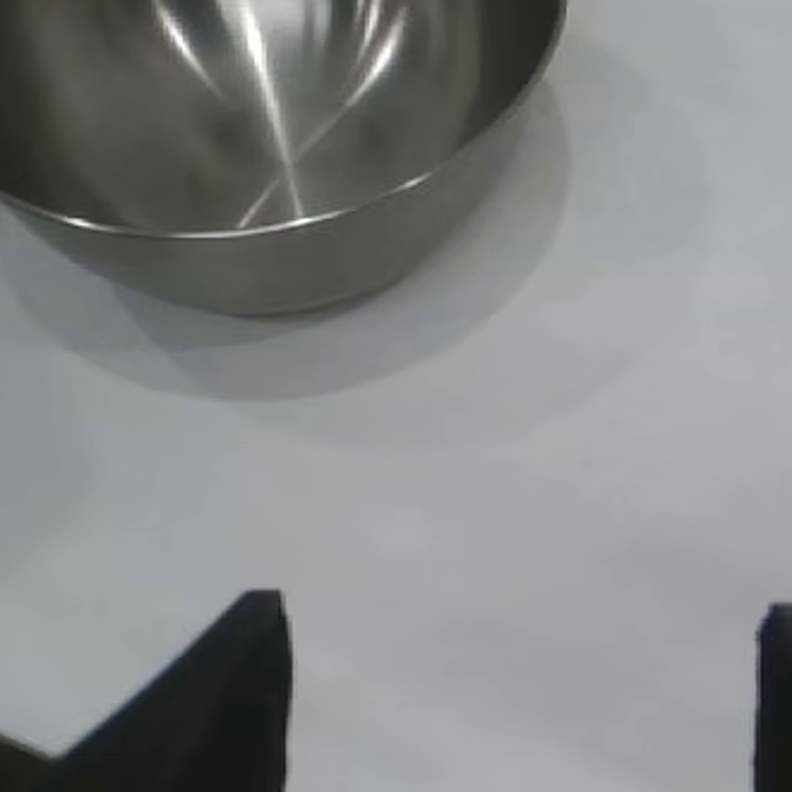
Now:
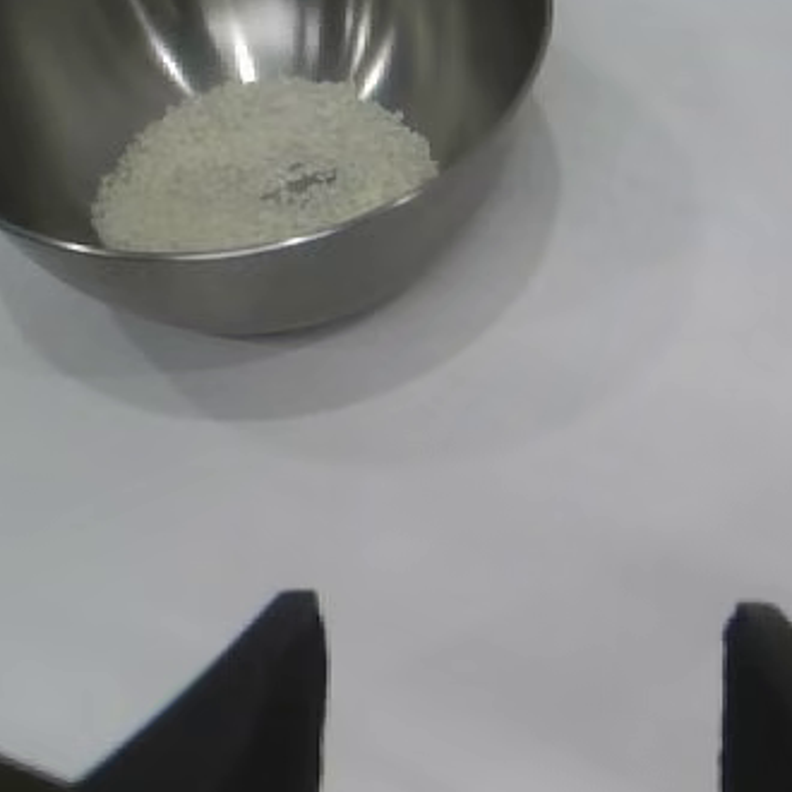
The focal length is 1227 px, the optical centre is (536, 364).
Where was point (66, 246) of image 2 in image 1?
[66, 220]
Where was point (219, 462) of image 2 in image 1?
[219, 442]
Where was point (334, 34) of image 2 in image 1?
[345, 11]
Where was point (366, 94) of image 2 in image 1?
[376, 74]
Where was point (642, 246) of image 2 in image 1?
[651, 233]
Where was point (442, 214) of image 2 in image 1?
[450, 197]
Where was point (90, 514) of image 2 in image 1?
[87, 492]
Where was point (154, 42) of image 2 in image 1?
[163, 15]
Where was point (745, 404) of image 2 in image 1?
[752, 397]
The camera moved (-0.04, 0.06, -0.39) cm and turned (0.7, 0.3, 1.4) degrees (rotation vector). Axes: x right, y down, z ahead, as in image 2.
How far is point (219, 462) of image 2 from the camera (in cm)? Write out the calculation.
In image 1: (219, 442)
Lens distortion: small
Corrected for the turn = (219, 442) rotated by (-0.7, -0.3, -1.4) degrees = (214, 465)
Shift in x = 214 - 219 = -5 px, too small to triangulate
Estimated depth ≈ 29.8 cm
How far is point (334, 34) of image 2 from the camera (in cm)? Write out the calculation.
In image 1: (345, 11)
Lens distortion: small
Corrected for the turn = (345, 11) rotated by (-0.7, -0.3, -1.4) degrees = (331, 32)
Shift in x = 331 - 334 = -3 px, too small to triangulate
Estimated depth ≈ 35.8 cm
